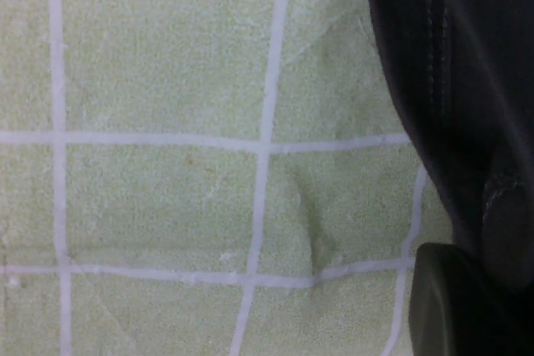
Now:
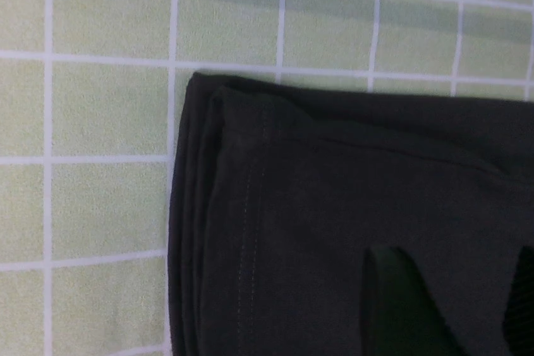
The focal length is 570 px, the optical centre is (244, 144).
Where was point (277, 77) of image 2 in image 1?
out of view
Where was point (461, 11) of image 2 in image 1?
out of view
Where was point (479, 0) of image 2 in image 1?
out of view
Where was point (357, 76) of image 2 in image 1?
out of view
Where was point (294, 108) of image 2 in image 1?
out of view
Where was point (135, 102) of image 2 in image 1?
out of view
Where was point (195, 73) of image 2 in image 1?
out of view
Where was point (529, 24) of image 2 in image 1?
out of view
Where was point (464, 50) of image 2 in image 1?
out of view
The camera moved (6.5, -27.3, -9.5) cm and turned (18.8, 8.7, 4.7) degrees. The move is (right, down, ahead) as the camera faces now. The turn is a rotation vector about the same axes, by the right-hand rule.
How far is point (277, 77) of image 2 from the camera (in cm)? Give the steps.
Match in image 1: out of view, so can't triangulate
Estimated depth ~ 24.7 cm
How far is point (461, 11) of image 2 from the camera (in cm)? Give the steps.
Match in image 1: out of view, so can't triangulate
Estimated depth ~ 28.1 cm
